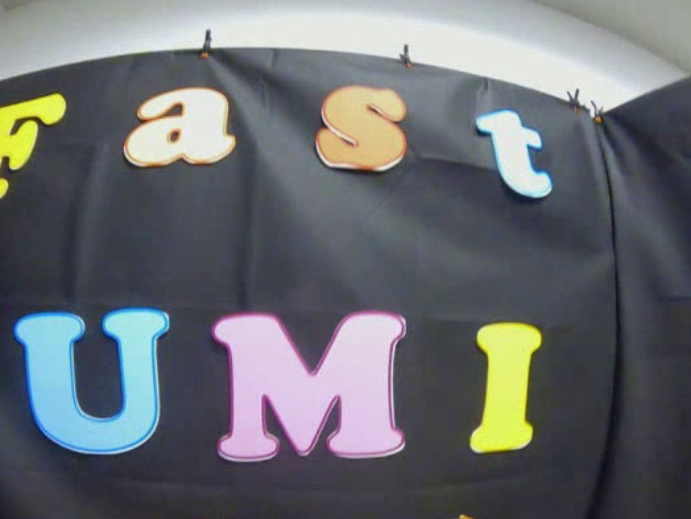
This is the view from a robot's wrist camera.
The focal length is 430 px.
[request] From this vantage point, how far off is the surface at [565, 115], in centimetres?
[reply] 111.1 centimetres
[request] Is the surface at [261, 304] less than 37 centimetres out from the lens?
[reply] no
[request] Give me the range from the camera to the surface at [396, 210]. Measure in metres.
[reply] 0.885 metres
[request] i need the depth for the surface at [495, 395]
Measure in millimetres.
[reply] 806 millimetres
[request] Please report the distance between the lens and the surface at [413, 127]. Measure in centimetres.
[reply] 95.9 centimetres
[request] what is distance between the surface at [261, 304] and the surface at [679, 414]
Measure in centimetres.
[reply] 100.1 centimetres
